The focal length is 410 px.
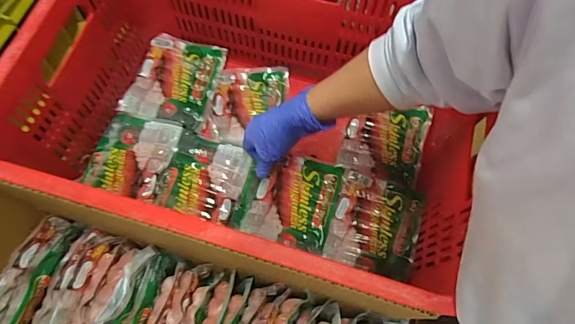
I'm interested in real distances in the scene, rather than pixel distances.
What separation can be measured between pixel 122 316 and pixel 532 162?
445 mm

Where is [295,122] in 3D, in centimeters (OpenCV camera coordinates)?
(0.9, -4.6, 47.8)

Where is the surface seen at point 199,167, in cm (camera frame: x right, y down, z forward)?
(-12.9, 0.8, 60.1)

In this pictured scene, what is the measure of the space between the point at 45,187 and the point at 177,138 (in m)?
0.239

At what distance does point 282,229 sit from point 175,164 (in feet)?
0.595

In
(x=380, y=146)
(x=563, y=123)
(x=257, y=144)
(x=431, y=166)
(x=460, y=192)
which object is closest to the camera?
(x=563, y=123)

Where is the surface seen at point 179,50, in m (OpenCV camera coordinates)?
(-0.179, -0.183, 0.671)

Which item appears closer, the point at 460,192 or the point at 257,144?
the point at 460,192

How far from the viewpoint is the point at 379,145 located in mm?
648

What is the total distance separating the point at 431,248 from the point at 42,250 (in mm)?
466

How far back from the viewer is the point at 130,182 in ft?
1.858

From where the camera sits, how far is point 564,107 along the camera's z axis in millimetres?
195

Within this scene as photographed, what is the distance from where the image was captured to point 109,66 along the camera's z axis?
58.3 cm

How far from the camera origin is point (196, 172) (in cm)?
59.6

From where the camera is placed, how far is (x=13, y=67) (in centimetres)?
42.2

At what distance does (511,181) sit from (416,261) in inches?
12.89

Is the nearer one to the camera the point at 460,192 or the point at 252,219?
the point at 460,192

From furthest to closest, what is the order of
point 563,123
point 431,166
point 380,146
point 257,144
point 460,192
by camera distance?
point 380,146 → point 431,166 → point 257,144 → point 460,192 → point 563,123

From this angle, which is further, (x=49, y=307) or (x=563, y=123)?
(x=49, y=307)

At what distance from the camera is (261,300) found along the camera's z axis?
0.491 meters

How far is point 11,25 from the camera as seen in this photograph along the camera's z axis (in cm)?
46.4

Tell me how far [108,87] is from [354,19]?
359mm

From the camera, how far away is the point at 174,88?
648 mm
